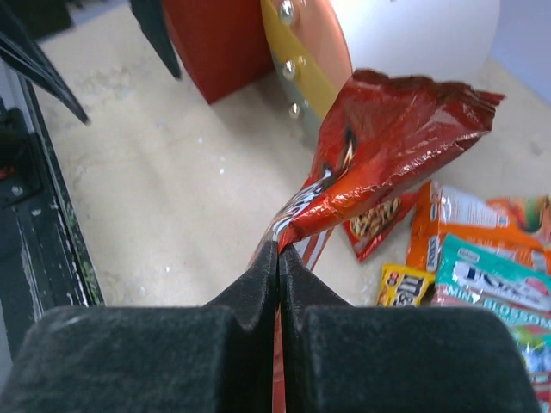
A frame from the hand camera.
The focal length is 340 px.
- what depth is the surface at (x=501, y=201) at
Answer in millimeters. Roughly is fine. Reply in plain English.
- Depth: 433 millimetres.
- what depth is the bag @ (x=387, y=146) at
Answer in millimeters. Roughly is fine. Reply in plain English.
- Depth: 129 millimetres.
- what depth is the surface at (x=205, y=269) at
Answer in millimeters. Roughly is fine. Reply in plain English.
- Depth: 465 millimetres.
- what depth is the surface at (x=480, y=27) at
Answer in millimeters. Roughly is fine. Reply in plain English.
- Depth: 326 millimetres.
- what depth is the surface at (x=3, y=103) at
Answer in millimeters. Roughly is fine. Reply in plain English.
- Depth: 626 millimetres.
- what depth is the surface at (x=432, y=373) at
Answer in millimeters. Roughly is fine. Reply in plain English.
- Depth: 31 millimetres.
